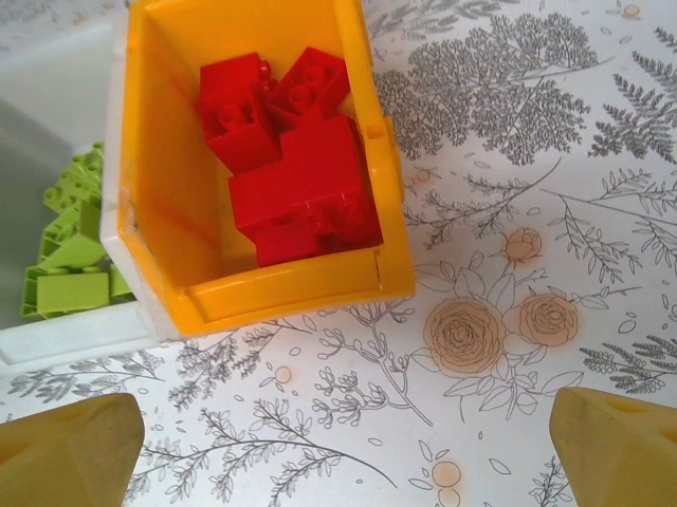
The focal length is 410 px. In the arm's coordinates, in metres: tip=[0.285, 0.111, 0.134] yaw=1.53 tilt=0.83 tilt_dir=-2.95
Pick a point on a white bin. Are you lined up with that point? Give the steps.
White bin: pixel (63, 339)
Spot straight below the gripper: (404, 408)
Error right in the image ≈ -0.173 m
Error up in the image ≈ 0.037 m
Image right, in the arm's axes = (cos(yaw), sin(yaw)) = (cos(1.53), sin(1.53)) = (0.041, 0.999)
Image up, in the arm's axes = (-sin(yaw), cos(yaw)) = (-0.999, 0.041)
Move = error right × image right + error up × image up = -0.173 × (0.041, 0.999) + 0.037 × (-0.999, 0.041) = (-0.044, -0.171) m
New position = tip + move = (0.285, 0.111) + (-0.044, -0.171) = (0.241, -0.060) m
Distance to move = √((-0.044)² + (-0.171)²) = 0.177 m
Lined up (within 0.02 m)? 0.177 ≥ 0.02, so no
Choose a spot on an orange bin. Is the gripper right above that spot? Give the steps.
Orange bin: pixel (159, 158)
Spot straight below the gripper: (404, 408)
Error right in the image ≈ -0.107 m
Error up in the image ≈ 0.120 m
Image right, in the arm's axes = (cos(yaw), sin(yaw)) = (cos(1.53), sin(1.53)) = (0.041, 0.999)
Image up, in the arm's axes = (-sin(yaw), cos(yaw)) = (-0.999, 0.041)
Move = error right × image right + error up × image up = -0.107 × (0.041, 0.999) + 0.120 × (-0.999, 0.041) = (-0.124, -0.102) m
New position = tip + move = (0.285, 0.111) + (-0.124, -0.102) = (0.161, 0.009) m
Distance to move = √((-0.124)² + (-0.102)²) = 0.161 m
Lined up (within 0.02 m)? 0.161 ≥ 0.02, so no
